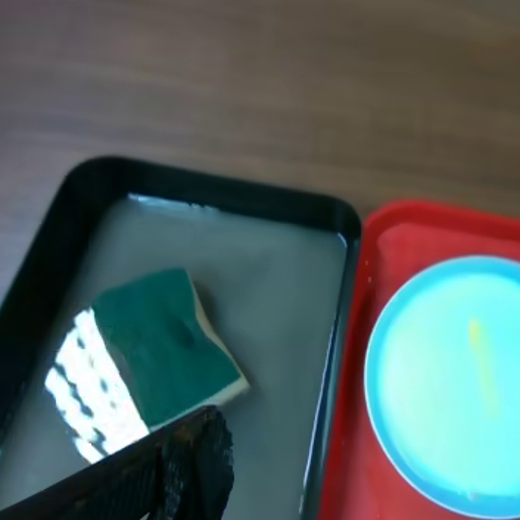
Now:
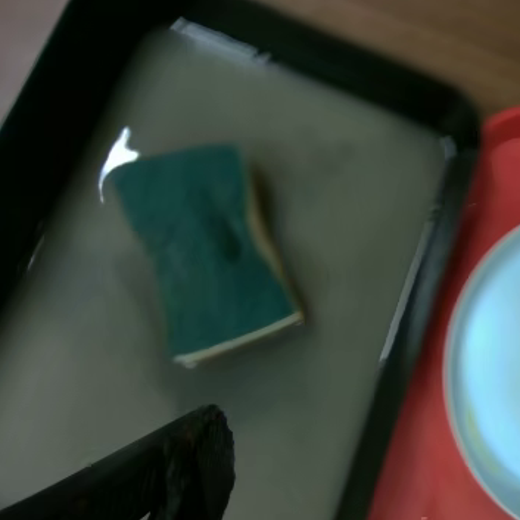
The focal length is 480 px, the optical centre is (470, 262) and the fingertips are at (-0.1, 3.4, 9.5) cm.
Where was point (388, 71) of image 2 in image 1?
[287, 198]
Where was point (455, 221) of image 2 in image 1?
[352, 290]
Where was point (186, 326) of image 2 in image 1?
[158, 402]
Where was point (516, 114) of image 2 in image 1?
[391, 208]
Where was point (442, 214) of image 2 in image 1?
[343, 288]
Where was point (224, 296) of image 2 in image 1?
[185, 375]
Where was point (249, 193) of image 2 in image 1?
[196, 300]
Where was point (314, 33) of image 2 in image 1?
[230, 183]
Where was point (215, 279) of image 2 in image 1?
[177, 363]
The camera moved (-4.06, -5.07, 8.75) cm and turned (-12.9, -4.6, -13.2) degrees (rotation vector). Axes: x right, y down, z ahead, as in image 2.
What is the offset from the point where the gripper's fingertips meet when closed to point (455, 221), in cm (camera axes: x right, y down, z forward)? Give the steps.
In image 1: (352, 290)
Lens distortion: small
Corrected for the turn = (352, 290) rotated by (12.9, 4.6, 13.2) degrees = (399, 159)
Disparity in y = 159 - 221 = -62 px
Pixels from centre = 159 - 262 = -103 px
Depth = (focal length · move down - pixels from centre · move ahead) / disparity = (480 · (-5.07) - (-103) · 8.75) / (-62) = (-2433.6 - (-901.25)) / (-62) = -1532.35 / (-62) = 24.7 cm
Right of the camera = (x - centre x) · depth / focal length = (455 - 470) · 24.7 / 480 = -0.8 cm
Down from the camera = (y - centre y) · depth / focal length = (221 - 262) · 24.7 / 480 = -2.1 cm
Offset = (right, down, depth) - fingertips = (-0.8, -2.1, 24.7) - (-0.1, 3.4, 9.5) = (-0.7, -5.5, 15.2) cm
Between the fingers? no
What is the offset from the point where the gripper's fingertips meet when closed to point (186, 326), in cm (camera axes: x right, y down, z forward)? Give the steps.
In image 1: (158, 402)
Lens distortion: small
Corrected for the turn = (158, 402) rotated by (12.9, 4.6, 13.2) degrees = (206, 223)
Disparity in y = 223 - 326 = -103 px
Pixels from centre = 223 - 262 = -39 px
Depth = (focal length · move down - pixels from centre · move ahead) / disparity = (480 · (-5.07) - (-39) · 8.75) / (-103) = (-2433.6 - (-341.25)) / (-103) = -2092.35 / (-103) = 20.3 cm
Right of the camera = (x - centre x) · depth / focal length = (186 - 470) · 20.3 / 480 = -12.0 cm
Down from the camera = (y - centre y) · depth / focal length = (326 - 262) · 20.3 / 480 = 2.7 cm
Offset = (right, down, depth) - fingertips = (-12.0, 2.7, 20.3) - (-0.1, 3.4, 9.5) = (-11.9, -0.7, 10.8) cm
Between the fingers? no
